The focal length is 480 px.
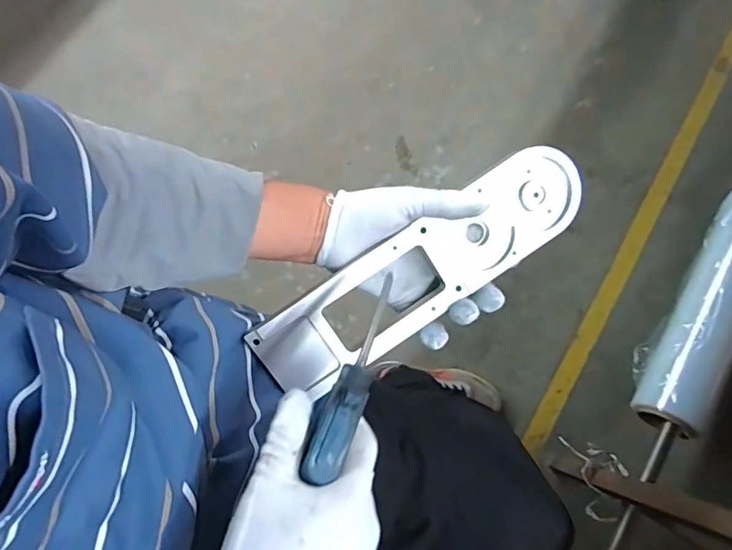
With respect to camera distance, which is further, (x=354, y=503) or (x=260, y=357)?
(x=260, y=357)

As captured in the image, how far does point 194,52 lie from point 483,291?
1090 millimetres

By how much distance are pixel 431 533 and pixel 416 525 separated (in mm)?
18

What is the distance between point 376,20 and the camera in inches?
44.64

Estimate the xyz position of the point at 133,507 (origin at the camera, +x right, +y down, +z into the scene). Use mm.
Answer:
(-132, 132, 274)

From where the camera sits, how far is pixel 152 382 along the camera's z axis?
1.006 feet

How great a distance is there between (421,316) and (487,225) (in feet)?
0.31

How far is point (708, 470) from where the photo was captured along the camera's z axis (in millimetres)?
777

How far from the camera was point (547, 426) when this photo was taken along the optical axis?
0.91m

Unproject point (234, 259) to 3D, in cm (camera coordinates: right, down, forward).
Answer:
(-10.0, -1.1, 36.7)

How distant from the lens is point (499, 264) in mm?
412

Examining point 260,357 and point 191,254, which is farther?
point 260,357

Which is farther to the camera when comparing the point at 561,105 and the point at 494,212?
the point at 561,105

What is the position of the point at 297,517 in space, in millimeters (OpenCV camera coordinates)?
(-35, 124, 247)

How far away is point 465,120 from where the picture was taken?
3.514ft

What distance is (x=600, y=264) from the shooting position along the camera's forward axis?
3.125ft

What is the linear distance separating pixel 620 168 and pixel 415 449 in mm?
846

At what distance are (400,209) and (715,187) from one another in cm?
88.0

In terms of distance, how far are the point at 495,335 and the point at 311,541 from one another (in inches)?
31.46

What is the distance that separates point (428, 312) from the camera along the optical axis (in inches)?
16.19

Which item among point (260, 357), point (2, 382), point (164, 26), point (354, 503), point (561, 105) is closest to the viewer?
point (2, 382)

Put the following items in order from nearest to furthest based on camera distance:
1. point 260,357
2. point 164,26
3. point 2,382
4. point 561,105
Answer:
point 2,382 → point 260,357 → point 561,105 → point 164,26

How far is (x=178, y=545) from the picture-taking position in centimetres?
28.9
